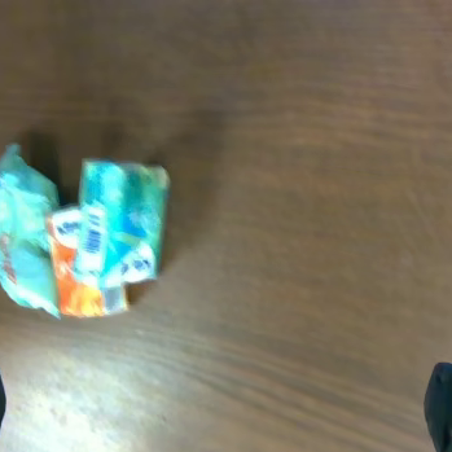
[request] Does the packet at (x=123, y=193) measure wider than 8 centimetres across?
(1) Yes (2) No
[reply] 2
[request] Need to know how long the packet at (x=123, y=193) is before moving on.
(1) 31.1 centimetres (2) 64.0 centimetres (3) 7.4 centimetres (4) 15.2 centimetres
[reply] 3
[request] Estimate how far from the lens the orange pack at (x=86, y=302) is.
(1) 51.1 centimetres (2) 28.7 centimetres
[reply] 2
